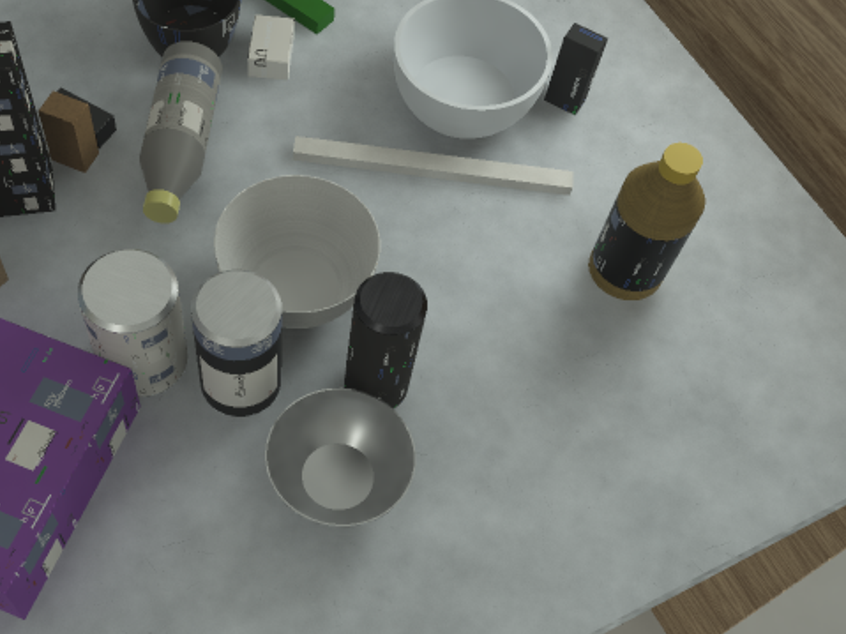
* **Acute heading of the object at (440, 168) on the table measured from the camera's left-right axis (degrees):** 5 deg
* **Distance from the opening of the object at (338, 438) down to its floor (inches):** 1.6 in
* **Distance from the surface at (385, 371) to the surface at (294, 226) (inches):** 7.6 in
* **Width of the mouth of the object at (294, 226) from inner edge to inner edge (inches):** 5.2 in
